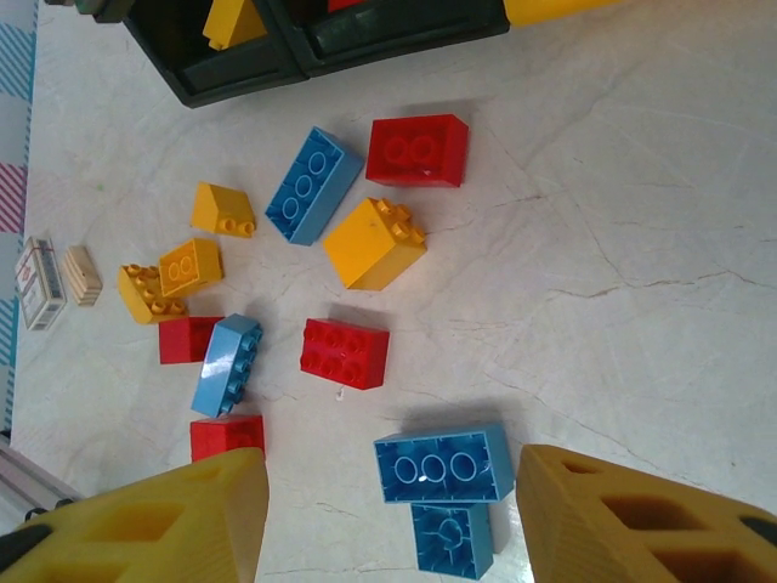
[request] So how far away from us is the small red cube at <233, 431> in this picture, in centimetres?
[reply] 30.9 cm, roughly.
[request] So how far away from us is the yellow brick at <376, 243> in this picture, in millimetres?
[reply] It's roughly 240 mm from the lens.
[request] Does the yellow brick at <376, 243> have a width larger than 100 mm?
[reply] No
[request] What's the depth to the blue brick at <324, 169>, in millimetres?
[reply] Its depth is about 275 mm.
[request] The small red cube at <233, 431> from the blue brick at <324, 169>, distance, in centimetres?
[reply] Somewhere around 17.7 cm.
